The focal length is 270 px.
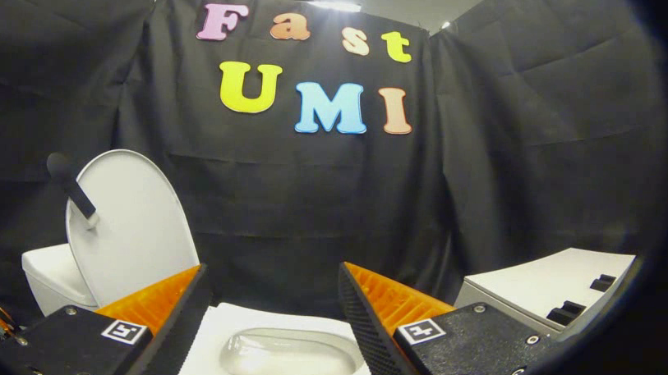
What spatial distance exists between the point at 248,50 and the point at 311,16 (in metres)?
0.525

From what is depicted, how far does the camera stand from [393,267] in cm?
137.1

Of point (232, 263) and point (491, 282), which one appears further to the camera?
point (232, 263)

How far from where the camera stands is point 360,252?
1.314 m

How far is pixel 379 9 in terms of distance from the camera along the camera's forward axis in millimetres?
2564

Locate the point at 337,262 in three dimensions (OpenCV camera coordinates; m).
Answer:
(0.027, 0.423, 1.271)

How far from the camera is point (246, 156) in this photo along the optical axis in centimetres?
117.2

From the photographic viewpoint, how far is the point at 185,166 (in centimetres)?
106.2

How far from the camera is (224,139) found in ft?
3.733

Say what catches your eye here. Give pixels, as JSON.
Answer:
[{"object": "tank", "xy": [54, 276]}, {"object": "dark handle knob", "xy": [73, 189]}]

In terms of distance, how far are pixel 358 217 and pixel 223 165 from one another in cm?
70.6

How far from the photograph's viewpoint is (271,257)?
1178 millimetres

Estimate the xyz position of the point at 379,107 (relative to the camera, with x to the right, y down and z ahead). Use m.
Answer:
(0.261, -0.495, 1.405)

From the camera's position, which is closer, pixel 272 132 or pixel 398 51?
pixel 272 132

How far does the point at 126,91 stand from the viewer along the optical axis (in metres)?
0.909

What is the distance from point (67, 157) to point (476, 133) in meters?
1.817

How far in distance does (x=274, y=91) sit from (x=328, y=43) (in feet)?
1.657

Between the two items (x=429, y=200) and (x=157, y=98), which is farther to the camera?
(x=429, y=200)
